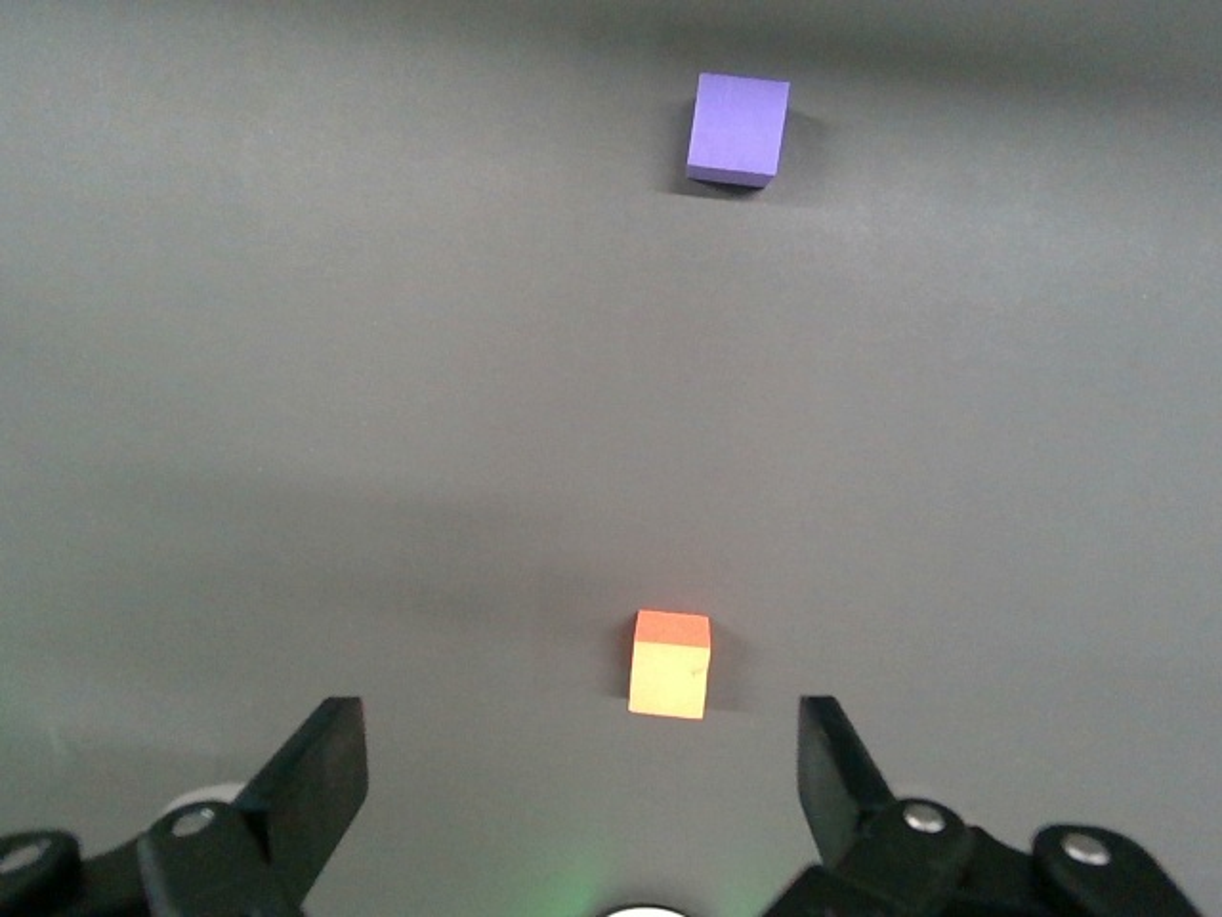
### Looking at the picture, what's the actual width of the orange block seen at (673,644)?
~5.9 centimeters

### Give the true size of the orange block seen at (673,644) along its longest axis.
~8.3 centimeters

